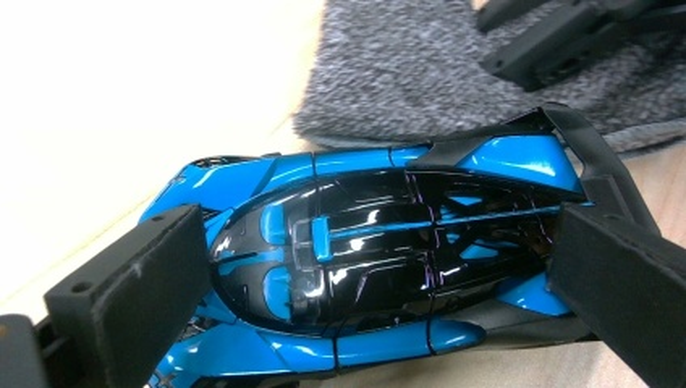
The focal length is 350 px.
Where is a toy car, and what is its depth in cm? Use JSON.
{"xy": [379, 246], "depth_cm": 8.8}
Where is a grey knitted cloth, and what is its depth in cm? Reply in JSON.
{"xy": [402, 89], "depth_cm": 12.4}
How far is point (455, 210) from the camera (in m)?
0.094
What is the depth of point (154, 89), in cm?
15.0
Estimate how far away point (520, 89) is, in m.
0.127
